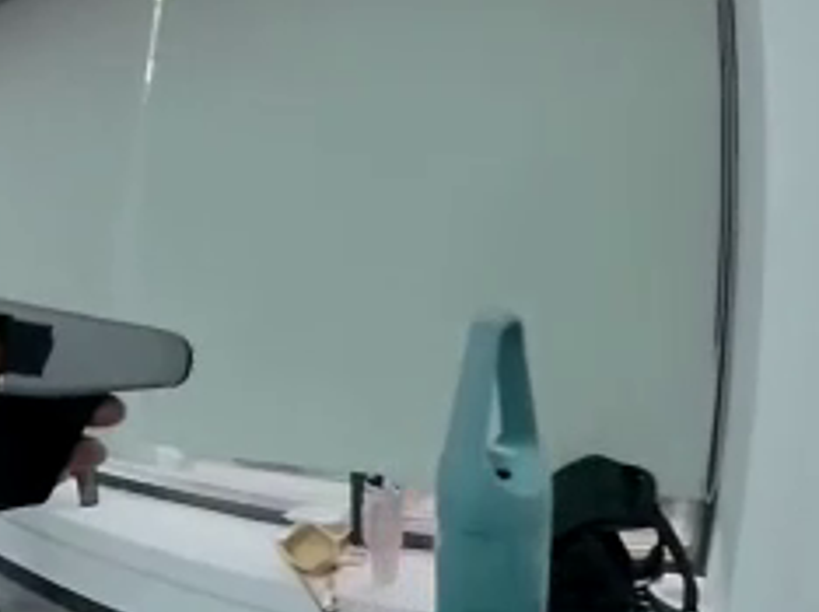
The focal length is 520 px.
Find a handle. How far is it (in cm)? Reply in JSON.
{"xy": [488, 494], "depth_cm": 9.3}
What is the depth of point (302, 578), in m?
1.231
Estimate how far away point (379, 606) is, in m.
1.148
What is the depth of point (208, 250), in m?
1.403
